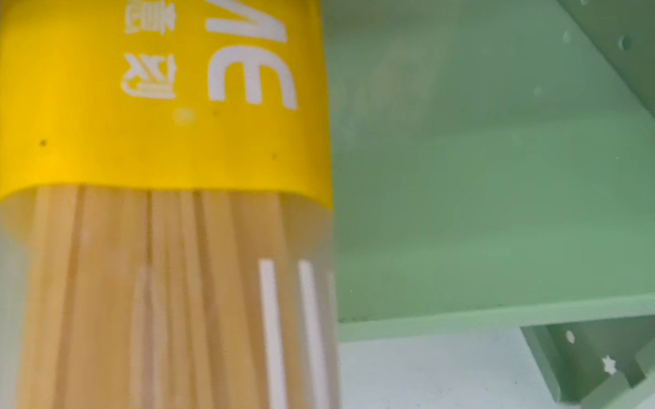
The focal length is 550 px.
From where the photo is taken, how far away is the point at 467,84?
257 millimetres

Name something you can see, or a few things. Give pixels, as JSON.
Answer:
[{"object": "yellow clear pack", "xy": [160, 198]}]

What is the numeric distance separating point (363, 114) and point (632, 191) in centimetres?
9.2

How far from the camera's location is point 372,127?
237mm

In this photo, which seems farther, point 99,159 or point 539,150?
point 539,150

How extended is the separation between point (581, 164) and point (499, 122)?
3.0 cm

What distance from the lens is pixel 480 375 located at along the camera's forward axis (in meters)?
0.318

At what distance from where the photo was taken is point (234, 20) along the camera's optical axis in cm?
9.7

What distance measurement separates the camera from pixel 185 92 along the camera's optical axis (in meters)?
0.088

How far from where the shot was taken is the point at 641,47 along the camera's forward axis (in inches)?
10.02

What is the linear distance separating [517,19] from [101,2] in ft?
0.749

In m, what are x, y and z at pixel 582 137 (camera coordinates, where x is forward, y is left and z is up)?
(0.243, -0.088, 0.023)

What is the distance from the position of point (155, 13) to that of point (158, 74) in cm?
1.4

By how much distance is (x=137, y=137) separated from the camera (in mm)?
82

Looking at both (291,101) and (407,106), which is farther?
(407,106)

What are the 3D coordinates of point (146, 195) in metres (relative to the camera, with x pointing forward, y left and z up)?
(0.077, 0.026, 0.001)

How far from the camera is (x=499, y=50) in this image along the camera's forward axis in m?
0.271
